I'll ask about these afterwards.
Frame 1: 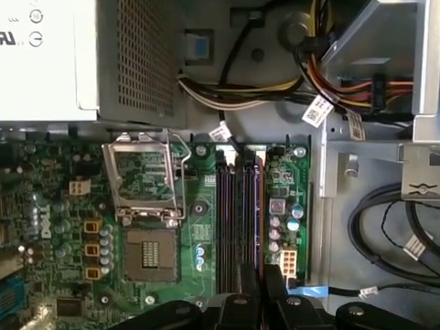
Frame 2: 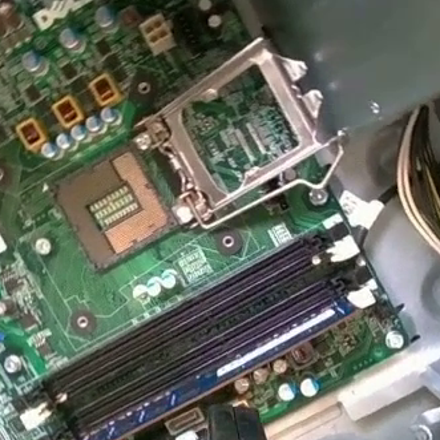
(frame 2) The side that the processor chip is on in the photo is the left.
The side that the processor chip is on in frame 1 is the left.
